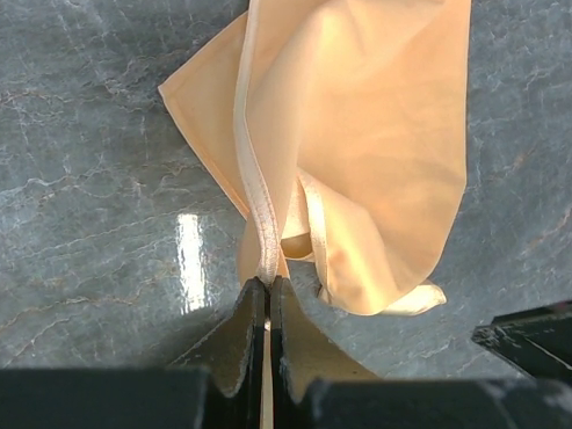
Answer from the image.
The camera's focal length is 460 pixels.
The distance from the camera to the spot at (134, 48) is 30.0 centimetres.
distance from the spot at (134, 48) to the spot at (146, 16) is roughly 2.2 centimetres
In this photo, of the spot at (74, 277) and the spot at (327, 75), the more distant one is the spot at (327, 75).
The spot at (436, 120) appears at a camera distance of 42.0 centimetres.
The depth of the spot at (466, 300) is 47.9 centimetres.
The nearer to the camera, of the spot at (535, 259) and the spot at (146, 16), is the spot at (146, 16).
